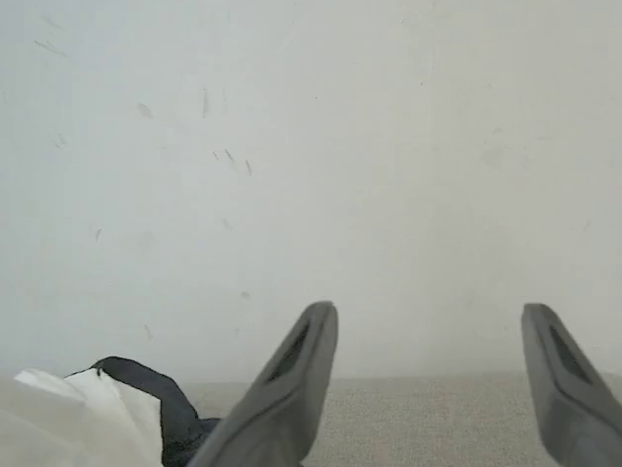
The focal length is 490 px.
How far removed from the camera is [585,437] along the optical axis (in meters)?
0.07

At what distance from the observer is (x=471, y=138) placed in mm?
502

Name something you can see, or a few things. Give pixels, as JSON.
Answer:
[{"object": "garment", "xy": [1, 454]}]

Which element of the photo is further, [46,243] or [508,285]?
[46,243]

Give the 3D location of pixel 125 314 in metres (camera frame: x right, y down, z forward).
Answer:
(-0.216, 0.098, 0.645)

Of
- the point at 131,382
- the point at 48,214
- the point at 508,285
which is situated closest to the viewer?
the point at 131,382

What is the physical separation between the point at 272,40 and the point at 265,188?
150 mm

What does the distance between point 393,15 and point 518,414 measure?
0.40m

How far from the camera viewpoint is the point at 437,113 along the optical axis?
501mm

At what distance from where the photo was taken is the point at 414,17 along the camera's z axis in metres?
0.48

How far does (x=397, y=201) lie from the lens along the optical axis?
0.54 metres

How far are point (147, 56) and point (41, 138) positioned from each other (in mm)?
149

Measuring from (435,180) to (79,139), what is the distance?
0.38 meters

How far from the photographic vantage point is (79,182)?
597 millimetres

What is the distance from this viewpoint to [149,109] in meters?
0.56

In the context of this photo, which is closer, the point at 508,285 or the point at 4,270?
the point at 508,285

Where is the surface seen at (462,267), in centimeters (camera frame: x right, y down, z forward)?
(17.5, 3.9, 55.0)

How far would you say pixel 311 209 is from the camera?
0.56m
